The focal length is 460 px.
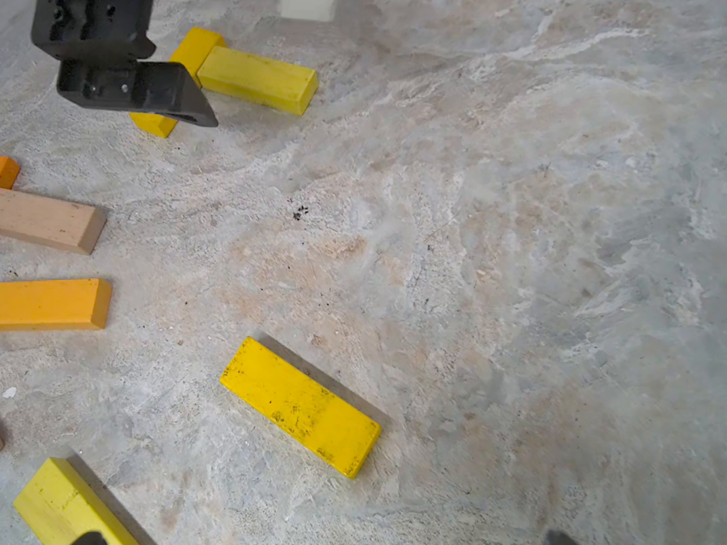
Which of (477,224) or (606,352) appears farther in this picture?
(477,224)

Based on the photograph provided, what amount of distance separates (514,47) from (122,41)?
26.7 cm

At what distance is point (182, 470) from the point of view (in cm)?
25.1

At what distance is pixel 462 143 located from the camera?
0.322 meters

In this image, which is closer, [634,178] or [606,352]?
[606,352]

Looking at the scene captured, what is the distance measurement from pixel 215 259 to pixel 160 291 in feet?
0.136

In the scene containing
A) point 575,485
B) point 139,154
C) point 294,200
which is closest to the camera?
point 575,485

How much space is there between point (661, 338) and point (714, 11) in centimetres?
23.0

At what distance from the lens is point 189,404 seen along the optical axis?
0.266 m

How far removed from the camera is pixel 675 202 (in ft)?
0.960

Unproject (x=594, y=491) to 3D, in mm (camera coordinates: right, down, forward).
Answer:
(112, 101, 235)

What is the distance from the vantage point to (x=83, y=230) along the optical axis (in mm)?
306

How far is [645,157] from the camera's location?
0.306 metres

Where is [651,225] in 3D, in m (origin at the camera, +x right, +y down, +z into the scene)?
(0.165, -0.024, 0.288)

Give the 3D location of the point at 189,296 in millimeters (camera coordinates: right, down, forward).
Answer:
(-117, 16, 293)

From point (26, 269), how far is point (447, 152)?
312 mm

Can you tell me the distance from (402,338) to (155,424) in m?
0.156

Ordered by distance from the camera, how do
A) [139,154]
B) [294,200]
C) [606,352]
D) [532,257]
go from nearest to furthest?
[606,352]
[532,257]
[294,200]
[139,154]

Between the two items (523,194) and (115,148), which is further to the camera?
(115,148)

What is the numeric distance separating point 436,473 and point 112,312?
227 mm

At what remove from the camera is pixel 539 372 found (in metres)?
0.259

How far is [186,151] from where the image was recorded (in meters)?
0.341

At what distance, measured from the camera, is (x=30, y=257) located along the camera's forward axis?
0.317 meters
